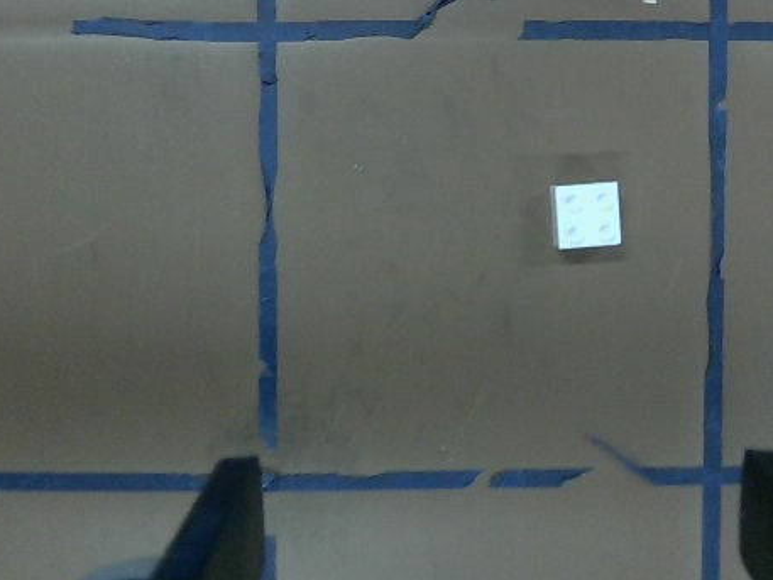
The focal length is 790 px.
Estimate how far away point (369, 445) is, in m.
0.42
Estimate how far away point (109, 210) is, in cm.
41.4
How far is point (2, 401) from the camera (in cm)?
41.6
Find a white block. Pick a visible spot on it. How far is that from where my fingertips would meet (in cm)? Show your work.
Where the fingertips would meet: pixel (497, 472), depth ≈ 16.0 cm
White block: pixel (584, 207), depth ≈ 39.7 cm
Forward = object depth − fingertip depth = 39.7 − 16.0 = 23.7 cm
Right of the fingertips ≈ 6.1 cm
Down from the fingertips ≈ -4.9 cm
Total distance = √(forward² + right² + down²) = √(23.7² + 6.1² + (-4.9)²) = 25.0 cm
